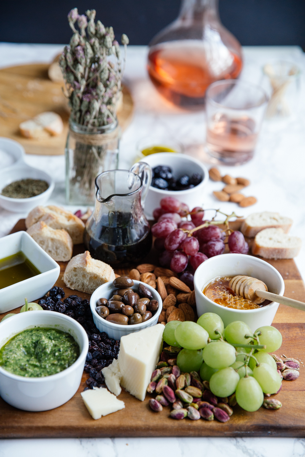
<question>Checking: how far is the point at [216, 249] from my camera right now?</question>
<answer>69.7 centimeters</answer>
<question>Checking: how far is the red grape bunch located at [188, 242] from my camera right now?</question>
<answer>67.9 centimeters</answer>
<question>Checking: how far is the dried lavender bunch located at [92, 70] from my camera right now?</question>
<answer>73.1 centimeters</answer>
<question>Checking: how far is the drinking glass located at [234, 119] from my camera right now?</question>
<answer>86.9 centimeters</answer>
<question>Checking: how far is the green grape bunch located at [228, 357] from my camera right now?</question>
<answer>56.5 centimeters</answer>
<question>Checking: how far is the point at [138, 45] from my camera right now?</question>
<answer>120.5 centimeters</answer>
